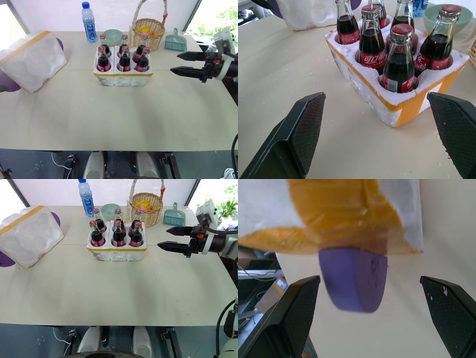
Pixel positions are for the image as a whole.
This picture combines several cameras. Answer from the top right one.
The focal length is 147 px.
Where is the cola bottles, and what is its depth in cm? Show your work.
Location: (398, 61)
Edges: (396, 91), (408, 24)
Apparent size = √((408 - 396)² + (91 - 24)²) = 68 px
Real size ≈ 9.7 cm
Depth = focal length · real size / apparent size = 147 · 9.7 / 68 = 21.0 cm
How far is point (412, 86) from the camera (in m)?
0.23
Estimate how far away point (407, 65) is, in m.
0.20
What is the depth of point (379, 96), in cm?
22.9
